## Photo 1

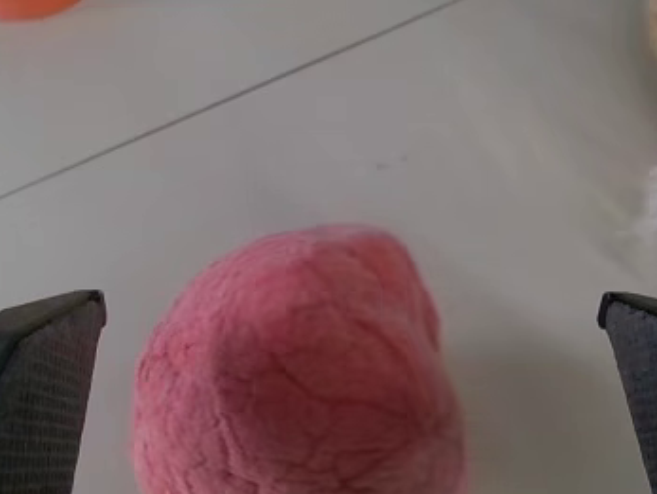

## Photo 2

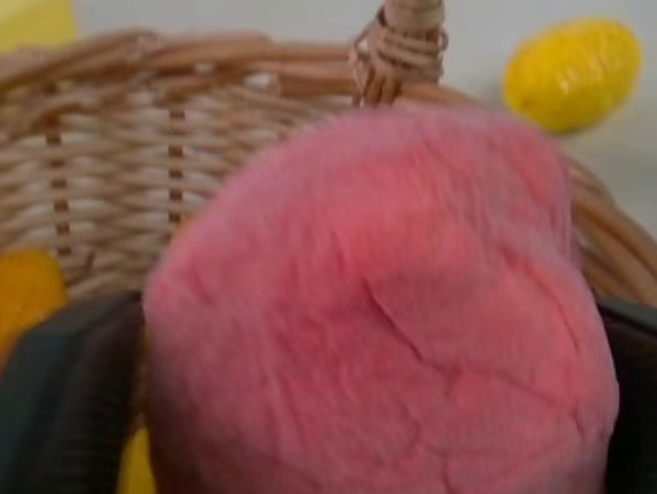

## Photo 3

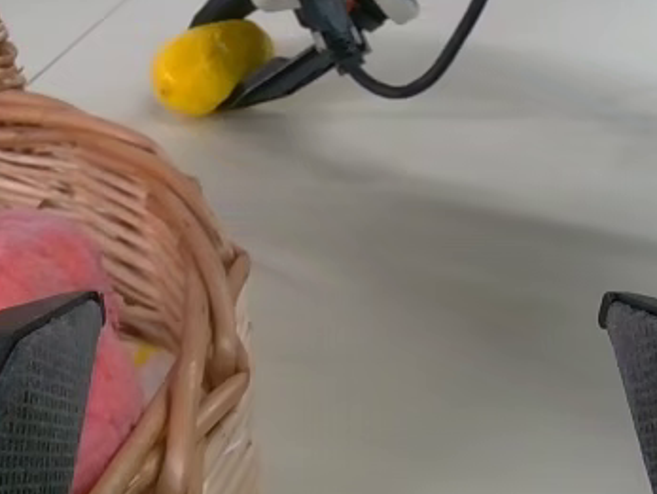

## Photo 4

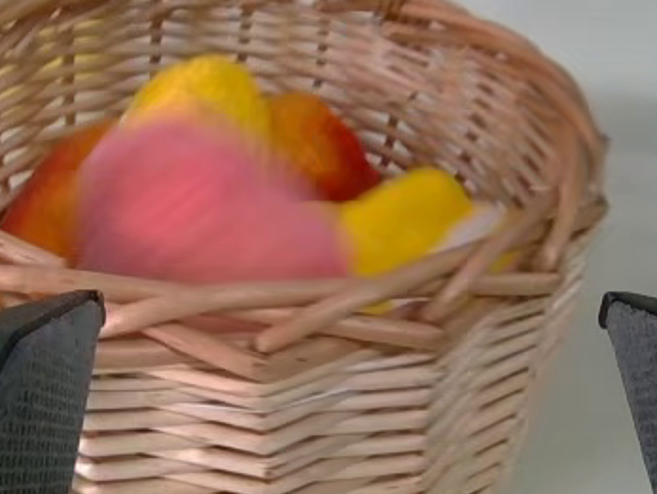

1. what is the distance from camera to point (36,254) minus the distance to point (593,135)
-0.066 m
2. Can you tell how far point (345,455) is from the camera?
0.157 m
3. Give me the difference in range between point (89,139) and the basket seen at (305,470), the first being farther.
0.106 m
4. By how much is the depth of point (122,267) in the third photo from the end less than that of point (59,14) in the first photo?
0.064 m
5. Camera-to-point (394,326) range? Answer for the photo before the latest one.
0.283 m
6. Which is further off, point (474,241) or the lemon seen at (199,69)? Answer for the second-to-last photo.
The lemon seen at (199,69)
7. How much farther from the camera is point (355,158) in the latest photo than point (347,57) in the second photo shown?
0.093 m
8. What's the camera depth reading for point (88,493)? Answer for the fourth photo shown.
0.153 m
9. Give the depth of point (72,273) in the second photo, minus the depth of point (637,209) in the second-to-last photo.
-0.117 m
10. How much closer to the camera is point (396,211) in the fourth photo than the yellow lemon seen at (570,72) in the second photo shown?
0.117 m
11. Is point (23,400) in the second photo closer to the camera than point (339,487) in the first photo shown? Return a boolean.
True
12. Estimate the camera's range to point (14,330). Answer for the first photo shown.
0.076 m
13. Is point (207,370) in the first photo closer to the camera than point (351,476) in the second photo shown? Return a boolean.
False
